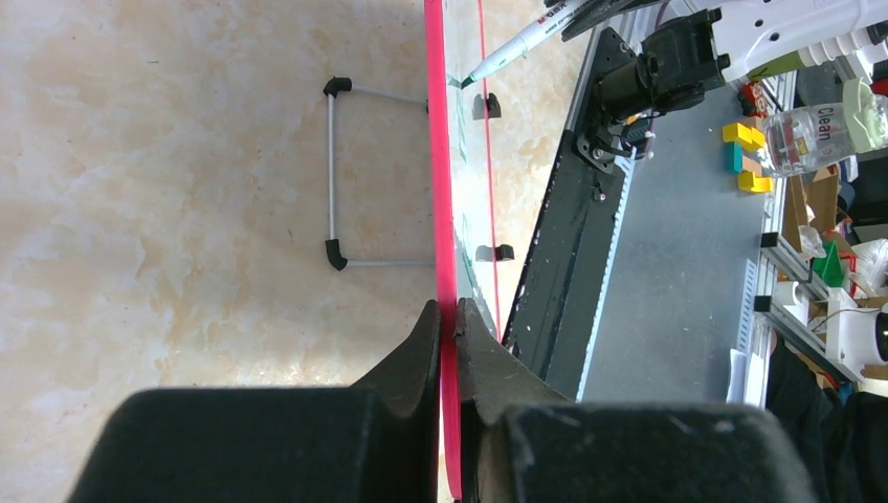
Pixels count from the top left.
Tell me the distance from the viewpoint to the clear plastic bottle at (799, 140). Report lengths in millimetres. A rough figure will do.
805mm

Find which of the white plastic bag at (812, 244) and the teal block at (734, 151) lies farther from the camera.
The white plastic bag

